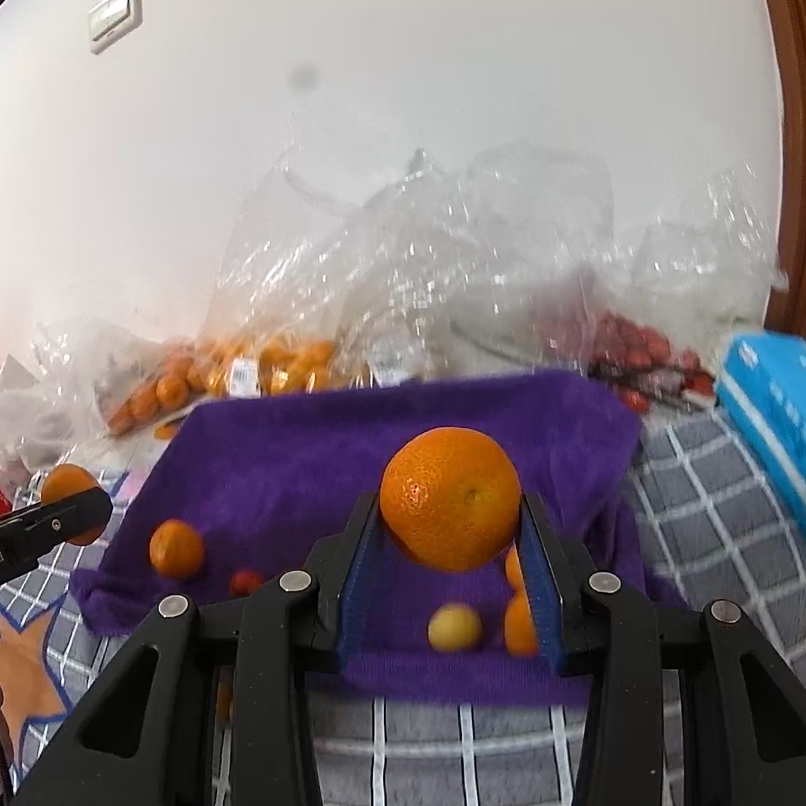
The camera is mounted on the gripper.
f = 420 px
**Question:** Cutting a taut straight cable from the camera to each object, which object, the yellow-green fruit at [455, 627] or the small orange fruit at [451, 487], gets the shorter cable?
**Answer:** The small orange fruit.

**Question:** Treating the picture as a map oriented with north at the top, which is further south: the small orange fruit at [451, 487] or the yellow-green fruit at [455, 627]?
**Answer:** The yellow-green fruit.

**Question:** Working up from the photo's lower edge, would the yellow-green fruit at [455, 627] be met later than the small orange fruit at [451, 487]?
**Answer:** No.

